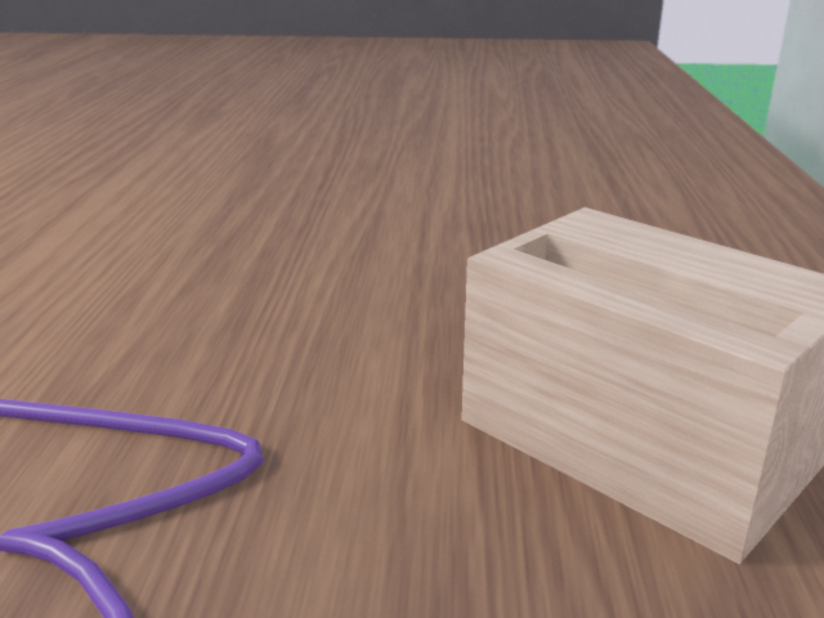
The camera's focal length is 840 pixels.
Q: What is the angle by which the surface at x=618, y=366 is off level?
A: 90°
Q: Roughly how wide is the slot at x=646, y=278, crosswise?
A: 20 mm
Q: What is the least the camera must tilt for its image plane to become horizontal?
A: 63°
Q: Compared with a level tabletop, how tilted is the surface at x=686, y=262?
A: 0°
